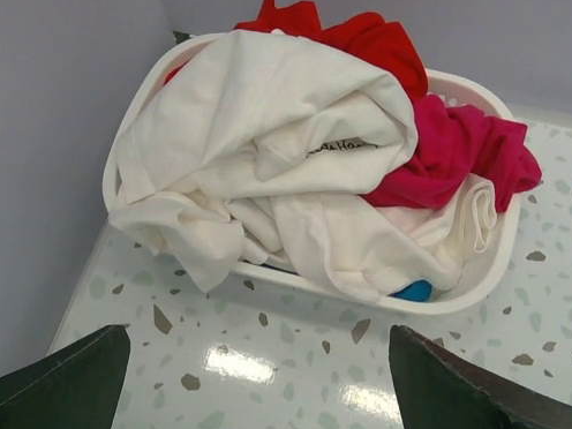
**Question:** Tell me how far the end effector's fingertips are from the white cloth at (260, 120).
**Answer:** 19.9 cm

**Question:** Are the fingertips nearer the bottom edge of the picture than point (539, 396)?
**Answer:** no

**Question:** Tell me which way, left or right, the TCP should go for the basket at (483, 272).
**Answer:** right

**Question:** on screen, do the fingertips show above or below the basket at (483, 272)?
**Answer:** below

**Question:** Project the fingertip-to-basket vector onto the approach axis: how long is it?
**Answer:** 15.1 cm

